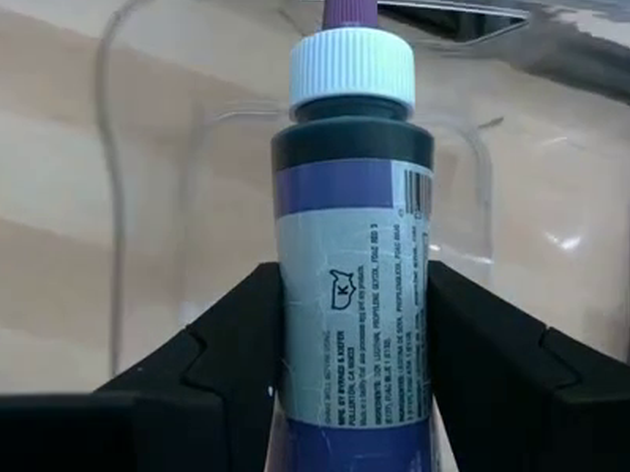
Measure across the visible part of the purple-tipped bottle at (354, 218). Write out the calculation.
True span ≈ 2.9 cm
Opposite edges: (275, 218), (428, 218)
Span in pixels = 428 − 275 = 153 px
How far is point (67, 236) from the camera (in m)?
0.223
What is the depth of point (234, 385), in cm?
6.1
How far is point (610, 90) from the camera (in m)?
0.262
